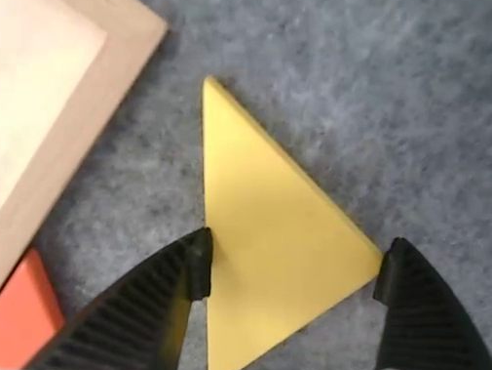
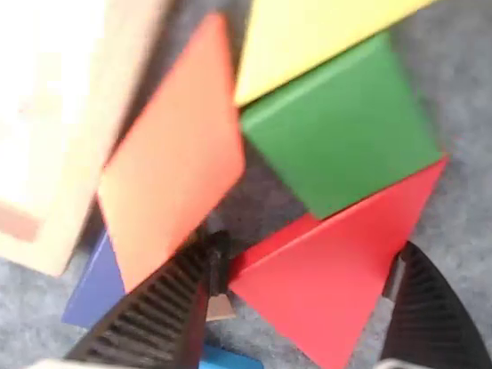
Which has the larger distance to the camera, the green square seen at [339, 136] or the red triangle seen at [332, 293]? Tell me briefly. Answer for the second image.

The red triangle is further away.

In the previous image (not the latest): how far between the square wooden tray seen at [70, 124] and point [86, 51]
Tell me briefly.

approx 1.8 centimeters

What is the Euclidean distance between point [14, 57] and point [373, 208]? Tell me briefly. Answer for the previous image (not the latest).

approx 10.0 centimeters

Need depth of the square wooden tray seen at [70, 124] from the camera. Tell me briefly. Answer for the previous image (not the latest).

10.5 centimeters.

